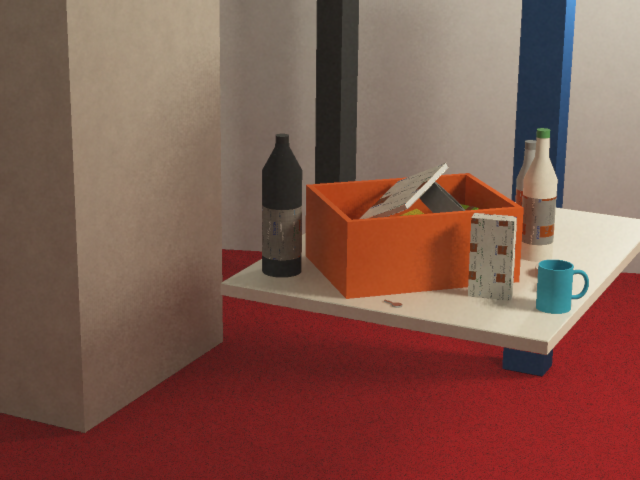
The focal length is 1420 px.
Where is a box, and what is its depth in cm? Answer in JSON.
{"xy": [492, 256], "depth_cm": 298.4}
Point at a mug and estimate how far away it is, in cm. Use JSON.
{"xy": [557, 286], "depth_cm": 291.1}
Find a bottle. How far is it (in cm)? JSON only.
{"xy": [539, 203], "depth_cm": 320.9}
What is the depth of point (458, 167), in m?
5.526
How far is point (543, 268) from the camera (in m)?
2.915
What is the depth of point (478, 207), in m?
3.266
